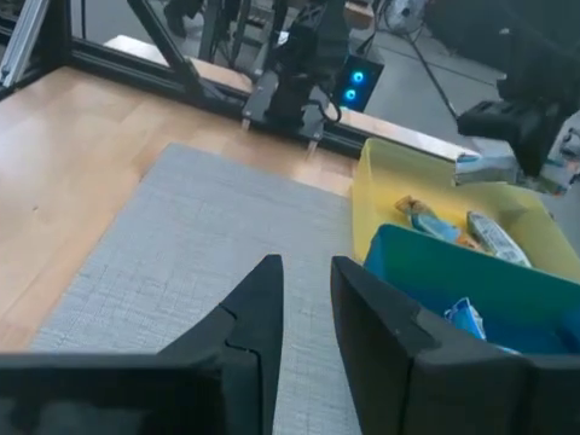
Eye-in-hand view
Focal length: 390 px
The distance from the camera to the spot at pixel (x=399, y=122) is 121.7 inches.
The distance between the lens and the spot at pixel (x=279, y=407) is 11.6 inches.
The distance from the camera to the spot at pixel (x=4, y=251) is 12.5 inches.
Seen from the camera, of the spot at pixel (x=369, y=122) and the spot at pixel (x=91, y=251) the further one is the spot at pixel (x=369, y=122).
